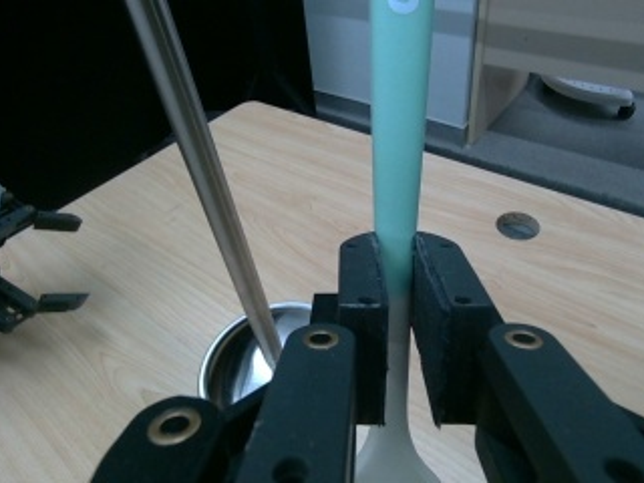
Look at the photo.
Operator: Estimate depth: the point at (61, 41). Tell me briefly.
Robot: 130.0 cm.
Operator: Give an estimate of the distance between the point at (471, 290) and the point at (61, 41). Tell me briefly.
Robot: Looks like 155.4 cm.
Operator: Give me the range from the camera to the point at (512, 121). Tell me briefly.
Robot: That's 175.4 cm.
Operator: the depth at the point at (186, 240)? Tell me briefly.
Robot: Close to 56.1 cm.
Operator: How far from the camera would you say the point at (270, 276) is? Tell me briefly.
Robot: It's 49.4 cm away.
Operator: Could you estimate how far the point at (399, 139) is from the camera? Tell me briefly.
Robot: About 8.4 cm from the camera.
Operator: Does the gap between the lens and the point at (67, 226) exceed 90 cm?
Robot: no
